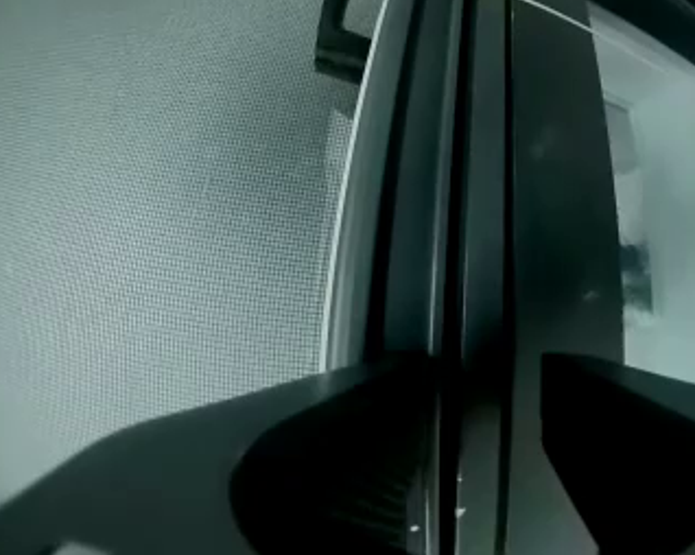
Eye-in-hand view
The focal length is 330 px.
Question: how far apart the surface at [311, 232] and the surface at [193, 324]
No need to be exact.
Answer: 8 cm

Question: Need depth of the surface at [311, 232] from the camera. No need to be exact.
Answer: 19 cm

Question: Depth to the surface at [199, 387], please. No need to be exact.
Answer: 20 cm

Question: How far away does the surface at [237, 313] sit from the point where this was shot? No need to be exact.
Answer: 19 cm

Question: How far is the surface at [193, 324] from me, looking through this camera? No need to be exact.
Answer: 19 cm

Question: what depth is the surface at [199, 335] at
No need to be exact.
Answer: 19 cm

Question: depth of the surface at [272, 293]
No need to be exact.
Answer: 19 cm

